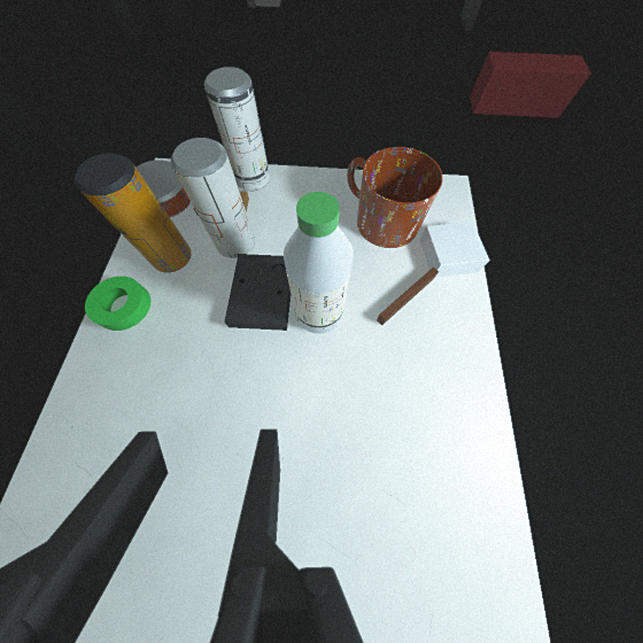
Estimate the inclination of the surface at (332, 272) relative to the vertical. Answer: about 26 deg
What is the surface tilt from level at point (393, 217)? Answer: about 89 deg
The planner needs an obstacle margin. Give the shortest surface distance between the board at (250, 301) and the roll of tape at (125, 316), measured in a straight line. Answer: about 103 mm
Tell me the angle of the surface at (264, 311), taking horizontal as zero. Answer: about 0 deg
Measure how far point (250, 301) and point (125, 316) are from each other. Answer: about 145 mm
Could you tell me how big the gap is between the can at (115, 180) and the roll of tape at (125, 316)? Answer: about 27 mm
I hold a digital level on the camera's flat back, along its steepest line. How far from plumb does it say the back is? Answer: about 67 deg
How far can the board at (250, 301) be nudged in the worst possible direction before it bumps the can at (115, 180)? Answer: about 68 mm
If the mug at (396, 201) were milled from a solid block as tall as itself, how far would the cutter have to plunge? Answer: about 79 mm
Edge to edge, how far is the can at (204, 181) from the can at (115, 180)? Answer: about 34 mm
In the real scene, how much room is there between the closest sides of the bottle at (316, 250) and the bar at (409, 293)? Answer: about 42 mm
